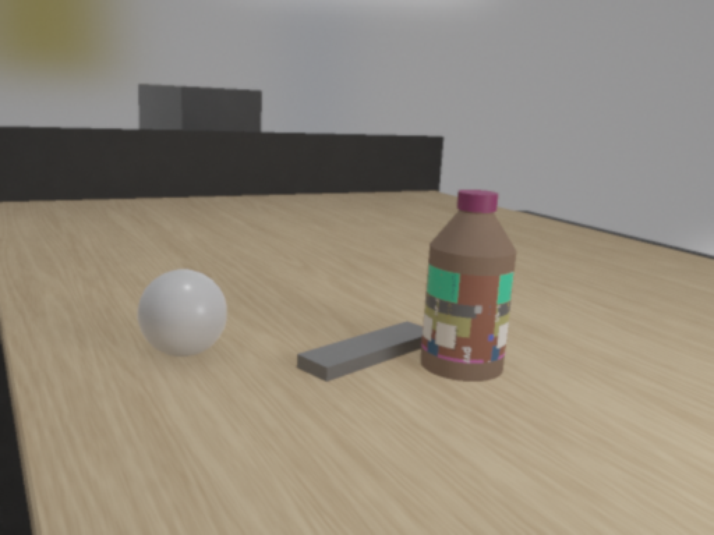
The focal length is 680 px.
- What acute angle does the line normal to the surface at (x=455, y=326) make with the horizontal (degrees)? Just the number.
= 0
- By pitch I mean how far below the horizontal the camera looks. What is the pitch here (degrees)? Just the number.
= 14
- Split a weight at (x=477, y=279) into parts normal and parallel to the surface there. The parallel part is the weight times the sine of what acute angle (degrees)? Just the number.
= 89
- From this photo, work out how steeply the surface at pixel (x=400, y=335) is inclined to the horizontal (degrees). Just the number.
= 1
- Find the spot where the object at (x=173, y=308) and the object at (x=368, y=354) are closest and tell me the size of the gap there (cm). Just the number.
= 6
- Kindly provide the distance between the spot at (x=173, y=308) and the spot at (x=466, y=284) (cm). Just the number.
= 21
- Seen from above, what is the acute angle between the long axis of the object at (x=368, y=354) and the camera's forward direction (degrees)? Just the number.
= 44
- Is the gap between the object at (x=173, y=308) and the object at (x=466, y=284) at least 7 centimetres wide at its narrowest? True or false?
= True.
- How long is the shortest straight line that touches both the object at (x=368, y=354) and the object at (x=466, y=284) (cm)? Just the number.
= 1
